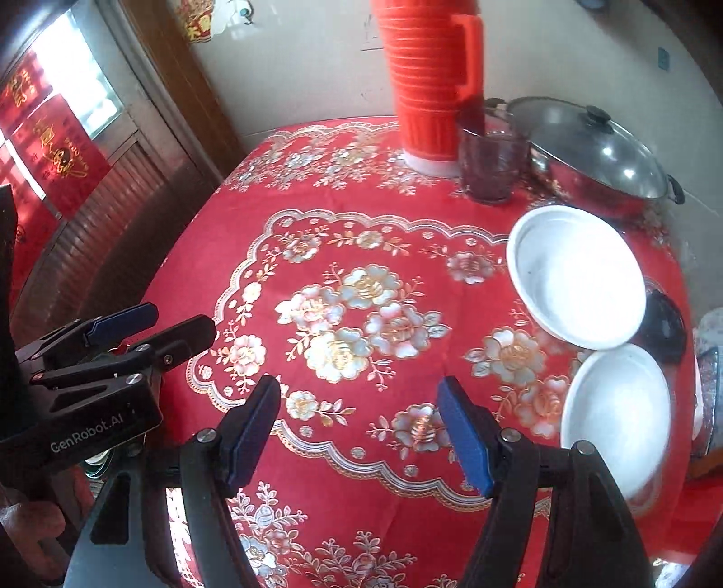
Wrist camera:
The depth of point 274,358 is 27.1 cm.
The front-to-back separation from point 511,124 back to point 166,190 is 30.3 cm.
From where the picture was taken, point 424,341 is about 24.5 cm away.
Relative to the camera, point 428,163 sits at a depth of 33.2 cm.
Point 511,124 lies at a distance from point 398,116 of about 15.2 cm.
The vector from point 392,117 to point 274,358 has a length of 50.0 cm.
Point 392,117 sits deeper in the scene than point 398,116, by 15.2 cm.
